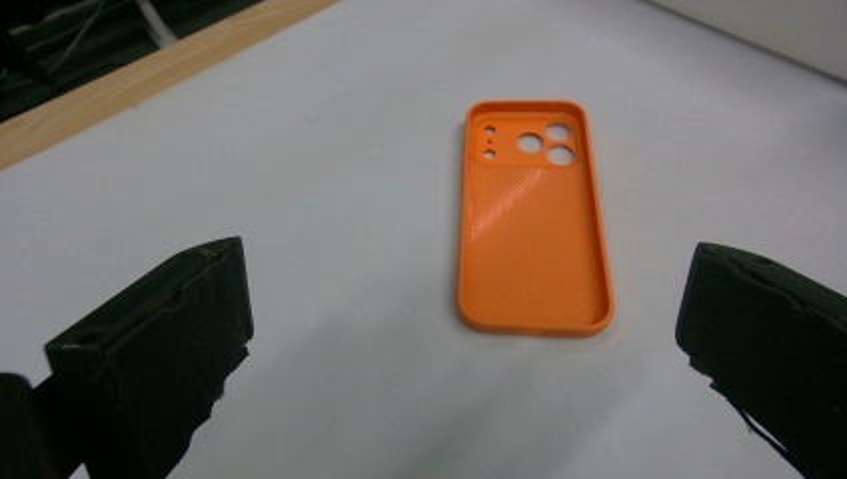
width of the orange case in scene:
3.0 inches.
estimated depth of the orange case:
9.1 inches.
